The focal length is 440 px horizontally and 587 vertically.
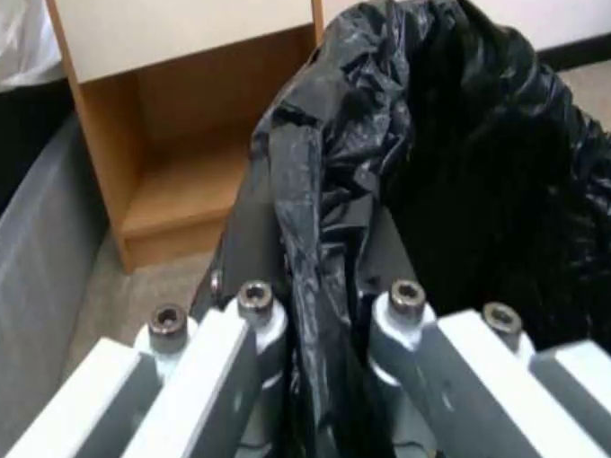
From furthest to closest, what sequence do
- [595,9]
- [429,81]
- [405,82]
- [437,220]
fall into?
1. [595,9]
2. [437,220]
3. [429,81]
4. [405,82]

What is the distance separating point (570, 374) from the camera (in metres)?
0.074

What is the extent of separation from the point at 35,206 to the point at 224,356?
65.7 centimetres

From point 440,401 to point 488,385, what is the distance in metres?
0.013

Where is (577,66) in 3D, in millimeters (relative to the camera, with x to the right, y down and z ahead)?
(637, -290, 1080)

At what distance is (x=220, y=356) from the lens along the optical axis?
2.90 inches

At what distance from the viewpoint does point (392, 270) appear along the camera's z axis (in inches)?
3.87

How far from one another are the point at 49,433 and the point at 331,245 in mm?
64

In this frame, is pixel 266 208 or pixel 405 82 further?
pixel 405 82

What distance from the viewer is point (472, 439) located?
0.072 metres

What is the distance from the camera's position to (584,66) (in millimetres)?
1083

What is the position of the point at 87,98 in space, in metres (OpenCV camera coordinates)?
(-0.344, -0.155, 0.653)

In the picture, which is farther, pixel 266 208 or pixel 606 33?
pixel 606 33

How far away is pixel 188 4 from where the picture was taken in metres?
0.607

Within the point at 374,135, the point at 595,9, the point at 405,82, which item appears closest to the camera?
the point at 374,135

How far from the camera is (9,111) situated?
0.621 m

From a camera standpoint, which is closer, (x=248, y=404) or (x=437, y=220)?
(x=248, y=404)

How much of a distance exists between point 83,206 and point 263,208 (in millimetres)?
775

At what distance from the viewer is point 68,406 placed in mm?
67

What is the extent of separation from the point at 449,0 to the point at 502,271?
0.361 feet

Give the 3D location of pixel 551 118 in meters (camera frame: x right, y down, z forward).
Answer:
(0.108, -0.037, 0.204)

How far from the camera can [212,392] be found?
0.219 feet

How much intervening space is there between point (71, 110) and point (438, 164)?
848 millimetres
